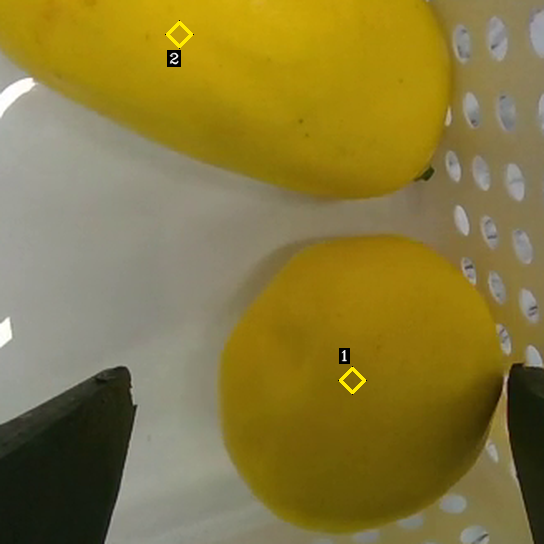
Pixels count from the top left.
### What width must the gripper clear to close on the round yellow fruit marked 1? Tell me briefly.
Roughly 0.071 metres.

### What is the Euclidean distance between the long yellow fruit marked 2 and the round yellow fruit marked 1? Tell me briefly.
Around 0.076 metres, point to point.

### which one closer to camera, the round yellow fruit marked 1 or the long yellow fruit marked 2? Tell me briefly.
The long yellow fruit, it seems.

